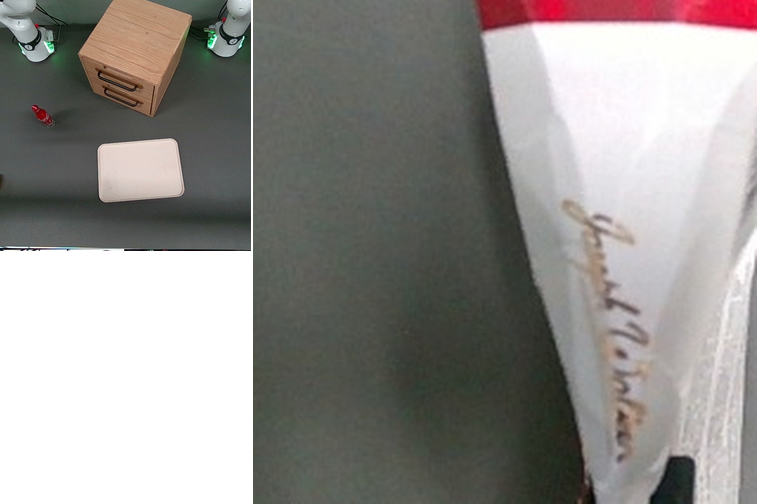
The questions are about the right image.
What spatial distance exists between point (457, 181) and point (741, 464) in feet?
0.329

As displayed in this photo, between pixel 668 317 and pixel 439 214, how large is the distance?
0.116m

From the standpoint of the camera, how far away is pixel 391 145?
0.768ft

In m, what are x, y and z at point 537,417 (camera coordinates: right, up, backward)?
(0.009, -0.042, -0.238)

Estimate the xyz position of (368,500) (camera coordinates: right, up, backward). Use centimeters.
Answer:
(-3.3, -6.3, -25.1)

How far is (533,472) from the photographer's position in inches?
9.49

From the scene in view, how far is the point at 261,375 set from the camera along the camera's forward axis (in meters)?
0.252

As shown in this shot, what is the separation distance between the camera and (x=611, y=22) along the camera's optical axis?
12.4 cm

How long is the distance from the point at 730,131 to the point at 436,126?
4.59 inches

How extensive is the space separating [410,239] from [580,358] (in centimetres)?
11.4

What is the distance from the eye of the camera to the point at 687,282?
0.126 m

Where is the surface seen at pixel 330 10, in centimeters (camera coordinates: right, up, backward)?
(-4.1, 5.8, -23.2)

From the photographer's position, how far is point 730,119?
12.5 cm

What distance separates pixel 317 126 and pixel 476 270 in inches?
2.05

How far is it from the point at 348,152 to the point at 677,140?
5.05 inches

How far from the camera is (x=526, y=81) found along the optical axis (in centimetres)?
12.9

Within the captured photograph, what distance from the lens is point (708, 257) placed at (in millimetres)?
127

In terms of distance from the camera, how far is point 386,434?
247 millimetres
